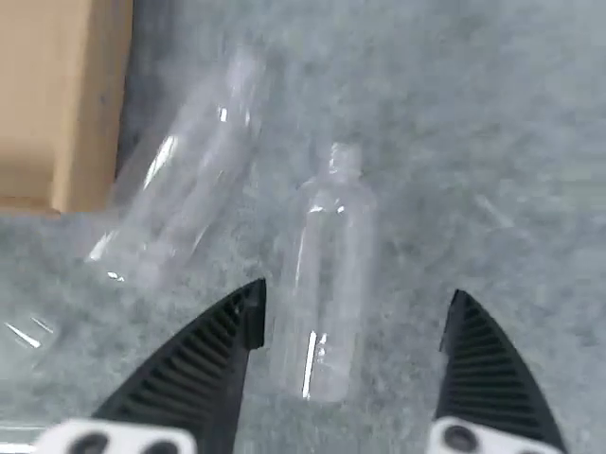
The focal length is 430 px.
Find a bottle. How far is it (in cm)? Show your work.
Pixel: (327, 267)
Endpoints: (308, 399), (344, 145)
Apparent size = sqrt((344 - 308)^2 + (399 - 145)^2) = 257 px
True size ≈ 13.1 cm
Distance from the camera = focal length * true size / apparent size = 430 * 13.1 / 257 = 21.9 cm
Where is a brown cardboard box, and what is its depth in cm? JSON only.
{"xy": [49, 136], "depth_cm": 20.9}
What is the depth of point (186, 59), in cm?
20.8
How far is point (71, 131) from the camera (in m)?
0.156
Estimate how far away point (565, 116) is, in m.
0.231
